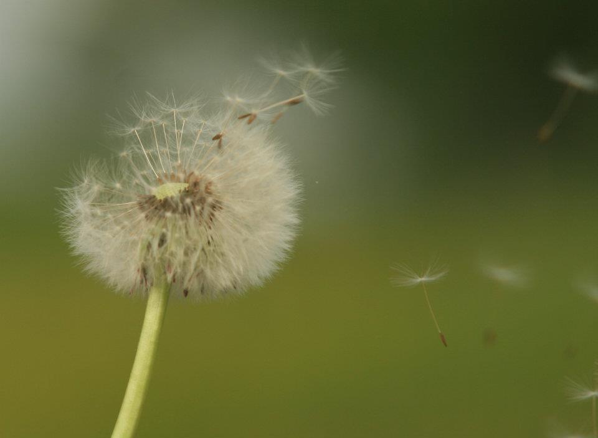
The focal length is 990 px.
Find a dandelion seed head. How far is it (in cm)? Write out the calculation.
Pixel: (195, 190)
Endpoints: (86, 269), (337, 69)
Span in pixels = √((337 − 86)² + (269 − 69)²) = 321 px
True span ≈ 5.3 cm
Distance = focal length × true span / span in pixels = 990 × 5.3 / 321 = 16.3 cm
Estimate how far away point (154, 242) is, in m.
0.154
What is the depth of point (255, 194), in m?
0.165
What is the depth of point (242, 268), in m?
0.158
